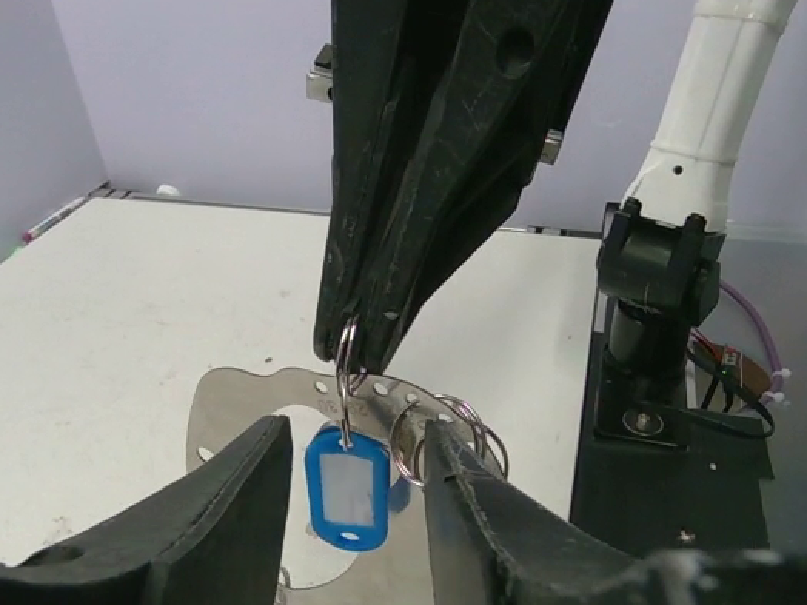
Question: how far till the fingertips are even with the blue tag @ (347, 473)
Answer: 0.7 centimeters.

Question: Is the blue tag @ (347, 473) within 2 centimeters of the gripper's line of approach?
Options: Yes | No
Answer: No

